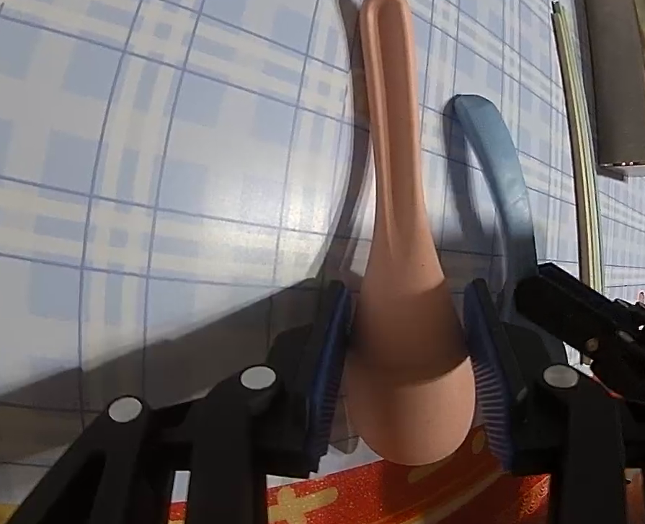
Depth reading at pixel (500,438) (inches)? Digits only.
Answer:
3.0
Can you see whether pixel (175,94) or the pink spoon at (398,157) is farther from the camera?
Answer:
pink spoon at (398,157)
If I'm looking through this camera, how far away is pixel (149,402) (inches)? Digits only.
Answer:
4.0
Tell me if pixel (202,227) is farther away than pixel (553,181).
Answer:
No
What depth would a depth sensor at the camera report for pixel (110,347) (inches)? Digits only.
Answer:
3.8
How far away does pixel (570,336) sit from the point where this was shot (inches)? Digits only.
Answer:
6.2
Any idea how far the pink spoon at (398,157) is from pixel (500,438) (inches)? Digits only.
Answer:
3.2
